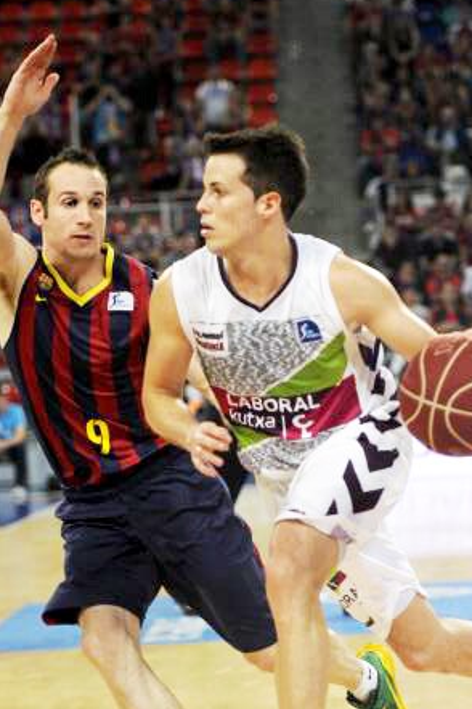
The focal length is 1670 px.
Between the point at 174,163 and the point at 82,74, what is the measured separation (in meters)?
2.56

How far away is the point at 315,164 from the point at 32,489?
701 cm

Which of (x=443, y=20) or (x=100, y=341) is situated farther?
(x=443, y=20)

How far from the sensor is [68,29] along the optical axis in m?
24.8

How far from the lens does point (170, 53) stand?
2373 cm

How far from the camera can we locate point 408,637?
473 centimetres

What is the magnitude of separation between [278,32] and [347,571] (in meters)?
21.3

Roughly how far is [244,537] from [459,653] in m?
0.71

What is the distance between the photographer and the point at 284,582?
4281mm

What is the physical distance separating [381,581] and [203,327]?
34.4 inches

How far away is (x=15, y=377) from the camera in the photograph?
492cm

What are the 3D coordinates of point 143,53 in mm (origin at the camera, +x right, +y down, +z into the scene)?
(-1289, -4202, 23660)

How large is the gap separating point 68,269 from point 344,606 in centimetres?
127

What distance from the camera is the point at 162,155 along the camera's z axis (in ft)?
73.1

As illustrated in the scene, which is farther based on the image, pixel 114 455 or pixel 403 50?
pixel 403 50

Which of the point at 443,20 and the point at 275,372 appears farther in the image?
the point at 443,20

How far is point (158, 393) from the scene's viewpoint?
4580 mm

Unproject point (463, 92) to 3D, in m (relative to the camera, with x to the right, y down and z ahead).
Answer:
(3.01, -3.47, 22.21)

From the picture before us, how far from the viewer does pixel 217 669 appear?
748 cm

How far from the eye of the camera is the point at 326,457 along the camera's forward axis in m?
4.44

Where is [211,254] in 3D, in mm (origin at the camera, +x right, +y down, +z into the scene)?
(-69, -277, 4686)
